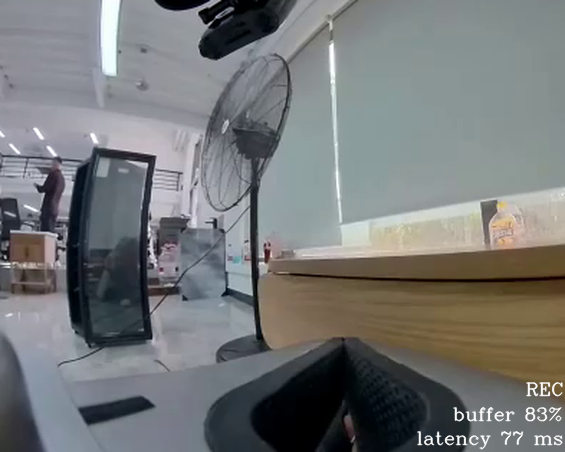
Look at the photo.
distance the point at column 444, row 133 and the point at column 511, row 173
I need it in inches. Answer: About 13.9 inches
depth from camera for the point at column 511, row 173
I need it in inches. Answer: About 20.1 inches
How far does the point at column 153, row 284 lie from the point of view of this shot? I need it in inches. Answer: About 117.4 inches
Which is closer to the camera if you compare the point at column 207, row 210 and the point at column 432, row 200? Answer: The point at column 432, row 200
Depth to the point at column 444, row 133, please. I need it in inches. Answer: About 29.6 inches
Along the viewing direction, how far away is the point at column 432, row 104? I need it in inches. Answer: About 31.7 inches
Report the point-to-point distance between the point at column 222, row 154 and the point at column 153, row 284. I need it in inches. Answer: About 104.9 inches
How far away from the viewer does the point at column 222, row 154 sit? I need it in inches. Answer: About 44.6 inches
